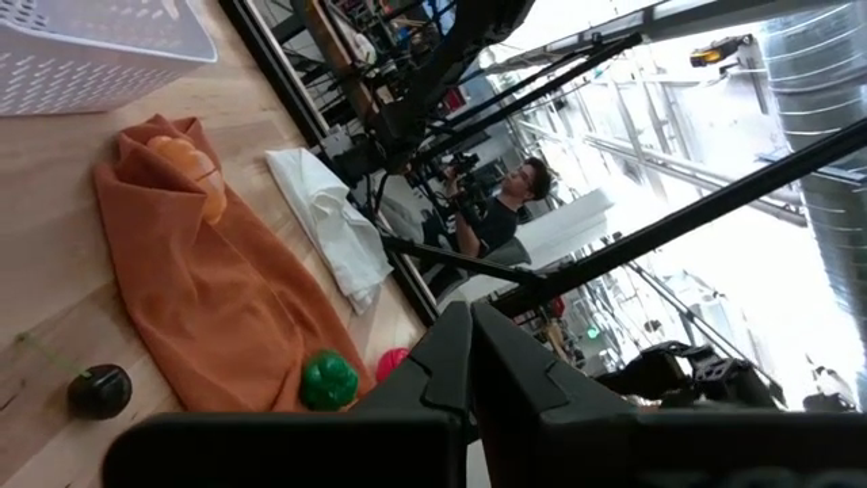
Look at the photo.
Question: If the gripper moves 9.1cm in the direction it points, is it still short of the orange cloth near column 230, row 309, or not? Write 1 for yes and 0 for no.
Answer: 1

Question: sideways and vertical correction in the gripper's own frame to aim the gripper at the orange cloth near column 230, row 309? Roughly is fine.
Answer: left by 16cm and down by 10cm

